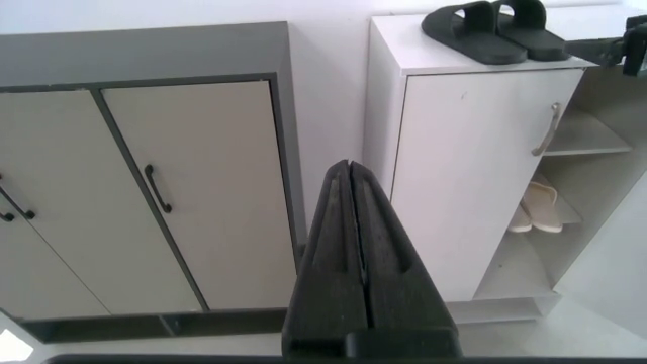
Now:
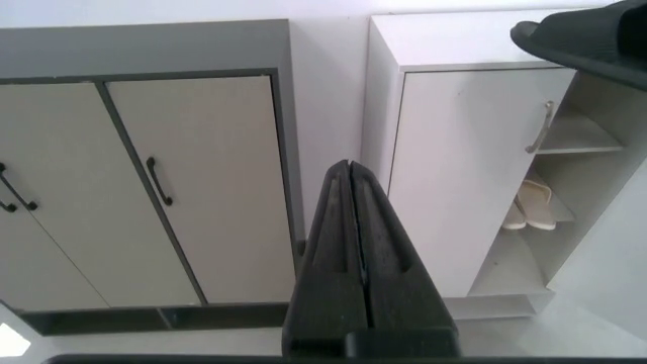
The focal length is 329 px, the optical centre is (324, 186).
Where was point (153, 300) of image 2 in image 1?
[154, 307]
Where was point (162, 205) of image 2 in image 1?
[161, 213]
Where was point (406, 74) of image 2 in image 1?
[409, 77]
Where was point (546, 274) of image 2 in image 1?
[552, 277]
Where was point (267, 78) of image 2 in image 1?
[266, 83]
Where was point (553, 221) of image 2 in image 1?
[559, 224]
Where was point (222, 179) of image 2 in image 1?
[222, 185]
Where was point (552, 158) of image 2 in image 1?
[558, 159]
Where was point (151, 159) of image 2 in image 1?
[149, 166]
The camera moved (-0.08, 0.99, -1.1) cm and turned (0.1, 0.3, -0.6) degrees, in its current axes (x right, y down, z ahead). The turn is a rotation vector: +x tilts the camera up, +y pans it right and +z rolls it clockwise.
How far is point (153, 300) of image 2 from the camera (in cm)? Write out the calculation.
Match in image 1: (154, 307)
Lens distortion: small
With the camera's turn undone = (154, 307) rotated by (-0.1, -0.3, 0.6) degrees = (150, 306)
Parallax in y = 306 - 300 = 6 px, too small to triangulate
Depth by eye ≈ 80.4 cm
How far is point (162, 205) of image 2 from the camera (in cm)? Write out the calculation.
Match in image 1: (161, 213)
Lens distortion: small
With the camera's turn undone = (161, 213) rotated by (-0.1, -0.3, 0.6) degrees = (159, 212)
Parallax in y = 212 - 205 = 7 px, too small to triangulate
Depth by eye ≈ 60.4 cm
